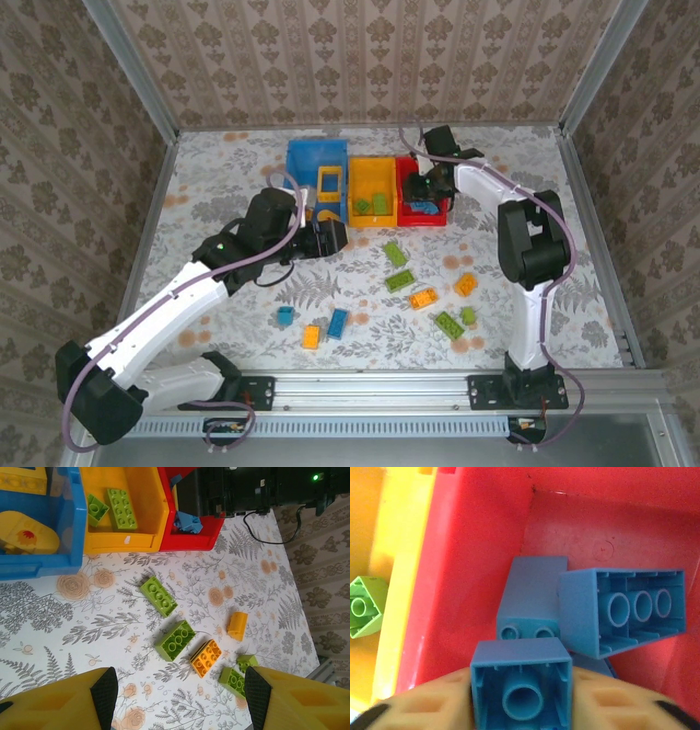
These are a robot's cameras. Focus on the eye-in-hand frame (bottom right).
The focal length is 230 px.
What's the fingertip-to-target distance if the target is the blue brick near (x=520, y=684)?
2.5cm
